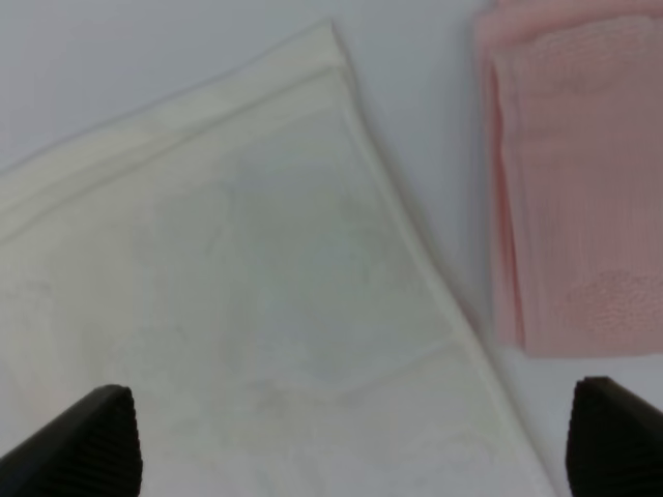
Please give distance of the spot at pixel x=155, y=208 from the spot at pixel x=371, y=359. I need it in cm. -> Close to 10.3 cm.
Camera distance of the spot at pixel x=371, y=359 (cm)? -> It's roughly 23.3 cm from the lens.
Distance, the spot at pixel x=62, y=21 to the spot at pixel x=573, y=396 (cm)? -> Roughly 23.8 cm in a straight line.
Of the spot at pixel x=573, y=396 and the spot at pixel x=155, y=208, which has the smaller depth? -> The spot at pixel x=573, y=396, I think.
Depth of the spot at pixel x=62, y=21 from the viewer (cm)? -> The spot at pixel x=62, y=21 sits about 25.3 cm away.
